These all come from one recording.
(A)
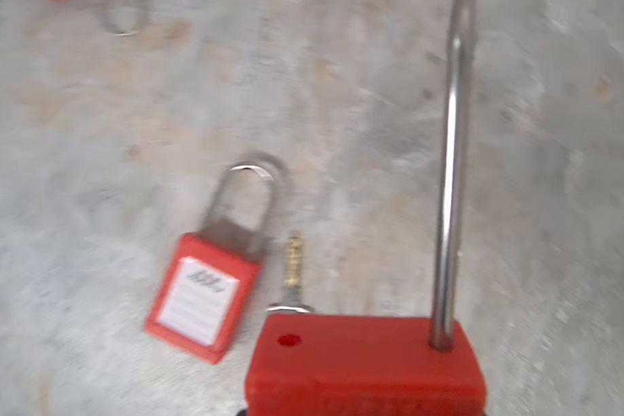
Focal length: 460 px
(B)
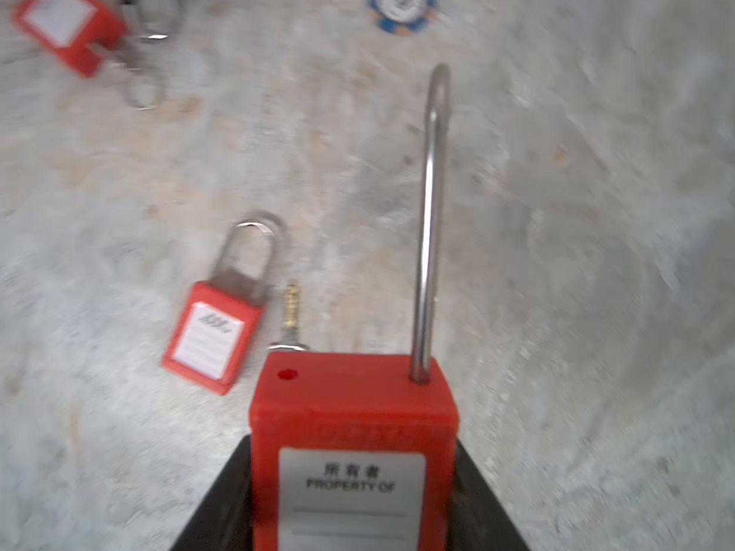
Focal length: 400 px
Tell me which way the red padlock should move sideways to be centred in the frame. right
